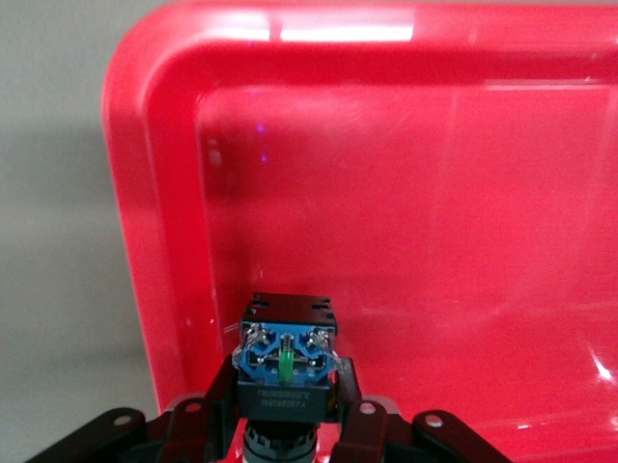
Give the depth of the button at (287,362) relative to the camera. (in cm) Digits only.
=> 12.5
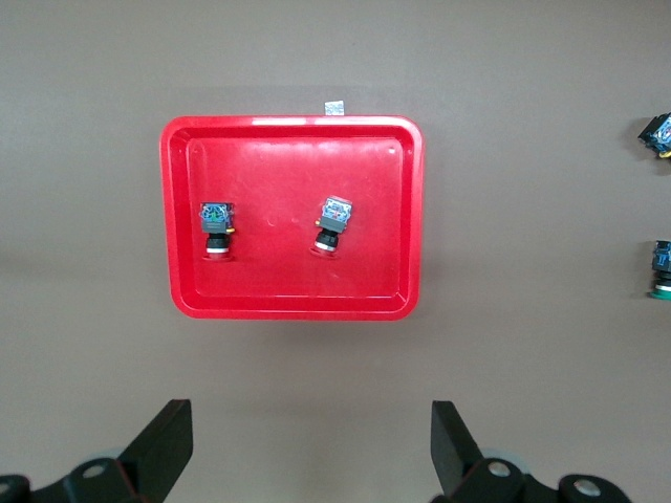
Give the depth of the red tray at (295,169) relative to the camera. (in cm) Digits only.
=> 53.4
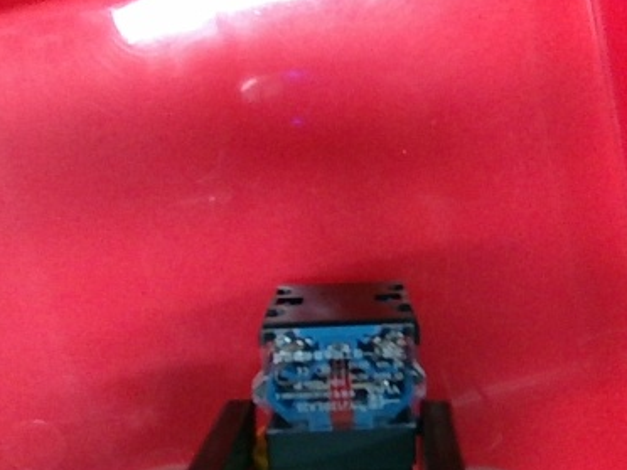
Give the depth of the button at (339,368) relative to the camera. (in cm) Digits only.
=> 14.0
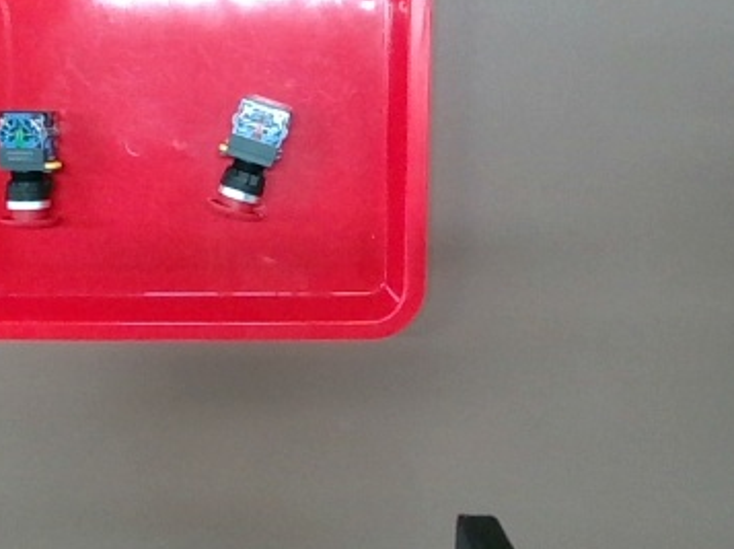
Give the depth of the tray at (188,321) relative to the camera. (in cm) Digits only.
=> 53.7
